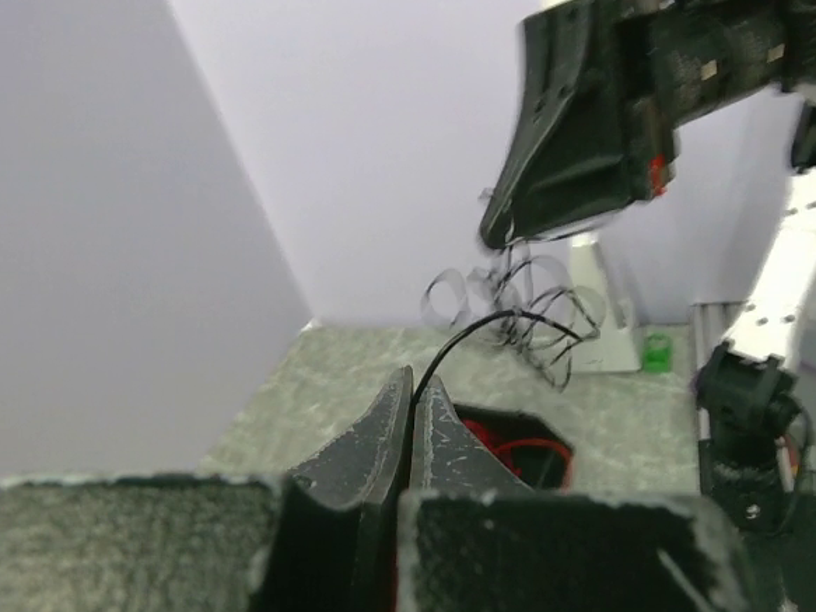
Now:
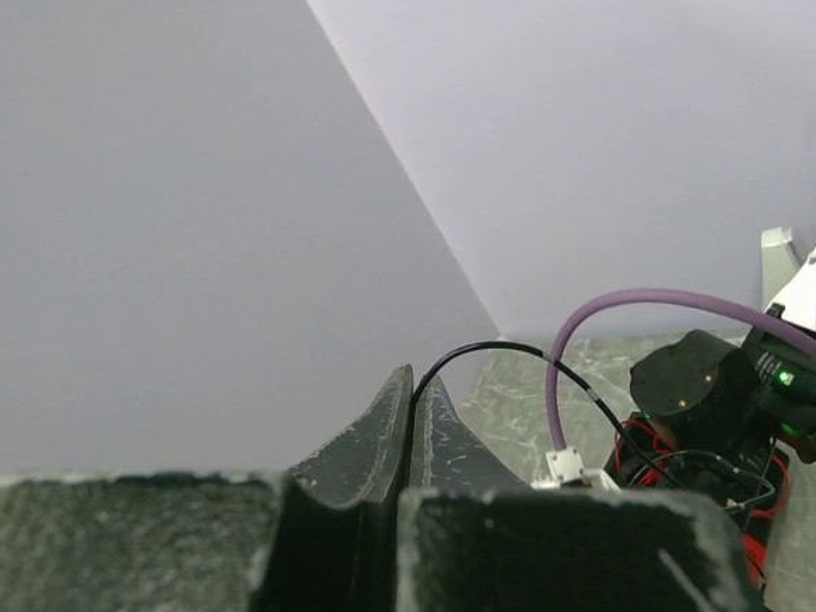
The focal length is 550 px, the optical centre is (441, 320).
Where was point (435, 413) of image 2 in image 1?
on the gripper
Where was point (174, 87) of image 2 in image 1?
out of view
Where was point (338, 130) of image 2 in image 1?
[137, 48]
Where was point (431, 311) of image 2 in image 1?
[235, 279]
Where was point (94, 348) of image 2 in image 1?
out of view
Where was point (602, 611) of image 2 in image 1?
on the gripper
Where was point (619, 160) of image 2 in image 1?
[449, 142]
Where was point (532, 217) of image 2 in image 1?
[357, 191]
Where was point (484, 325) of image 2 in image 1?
[296, 304]
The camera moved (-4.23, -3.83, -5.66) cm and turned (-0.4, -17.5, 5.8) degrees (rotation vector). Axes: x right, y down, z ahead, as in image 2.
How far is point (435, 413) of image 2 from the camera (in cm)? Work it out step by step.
Match in image 1: it moves with the camera, so can't triangulate
Estimated depth: about 11.0 cm
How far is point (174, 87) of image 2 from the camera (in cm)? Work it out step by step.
Match in image 1: out of view, so can't triangulate
Estimated depth: about 70.9 cm
